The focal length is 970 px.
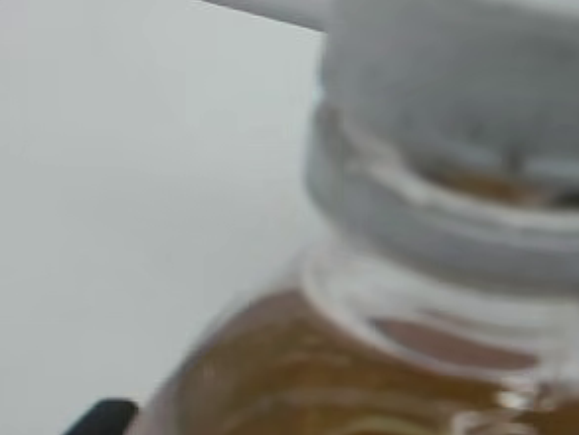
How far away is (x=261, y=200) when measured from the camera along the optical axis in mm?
464

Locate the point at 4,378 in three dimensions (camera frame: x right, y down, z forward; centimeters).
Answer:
(-9.5, 5.4, 34.2)

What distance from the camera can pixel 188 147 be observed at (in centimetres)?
50.4

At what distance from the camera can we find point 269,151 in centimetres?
51.2

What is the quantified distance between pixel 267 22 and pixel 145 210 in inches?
10.88

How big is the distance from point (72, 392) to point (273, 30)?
1.274 feet

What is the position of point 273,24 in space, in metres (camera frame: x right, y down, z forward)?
(-0.011, -0.135, 0.681)

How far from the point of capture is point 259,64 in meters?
0.616

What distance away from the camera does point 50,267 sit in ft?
1.312

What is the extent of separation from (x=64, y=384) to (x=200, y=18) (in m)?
0.386

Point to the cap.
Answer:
(534, 30)

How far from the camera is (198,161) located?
1.616ft

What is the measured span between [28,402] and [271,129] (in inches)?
9.45

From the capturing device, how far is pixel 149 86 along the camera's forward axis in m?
0.567

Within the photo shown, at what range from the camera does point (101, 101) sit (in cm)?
54.2
